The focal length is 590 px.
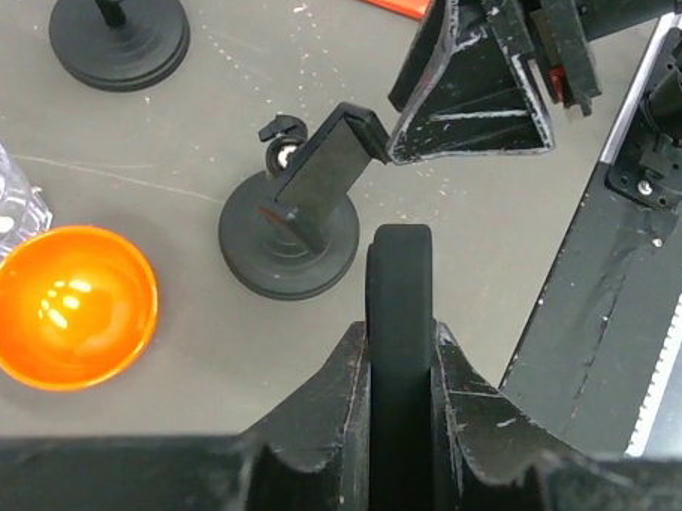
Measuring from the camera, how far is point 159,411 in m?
0.450

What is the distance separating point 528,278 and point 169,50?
1.197 ft

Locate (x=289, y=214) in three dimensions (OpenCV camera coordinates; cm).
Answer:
(-2.4, -1.9, 28.2)

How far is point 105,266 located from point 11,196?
80mm

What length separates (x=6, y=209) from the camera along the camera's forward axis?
1.450 feet

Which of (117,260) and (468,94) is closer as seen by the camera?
(468,94)

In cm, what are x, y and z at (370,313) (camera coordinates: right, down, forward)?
(0.6, 1.1, 11.2)

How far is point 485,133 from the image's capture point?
256 millimetres

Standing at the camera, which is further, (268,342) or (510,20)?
(268,342)

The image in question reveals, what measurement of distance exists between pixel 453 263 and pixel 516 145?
0.248 m

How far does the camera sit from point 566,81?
23.2 cm

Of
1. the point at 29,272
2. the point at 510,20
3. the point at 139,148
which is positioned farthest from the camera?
the point at 139,148

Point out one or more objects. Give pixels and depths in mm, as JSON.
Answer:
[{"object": "phone", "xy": [400, 396], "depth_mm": 107}]

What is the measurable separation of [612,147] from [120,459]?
0.572 meters

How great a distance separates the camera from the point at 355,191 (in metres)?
0.505

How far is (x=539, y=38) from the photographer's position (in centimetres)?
21.9

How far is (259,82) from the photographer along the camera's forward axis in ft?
1.729

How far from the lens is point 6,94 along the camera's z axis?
51.1cm
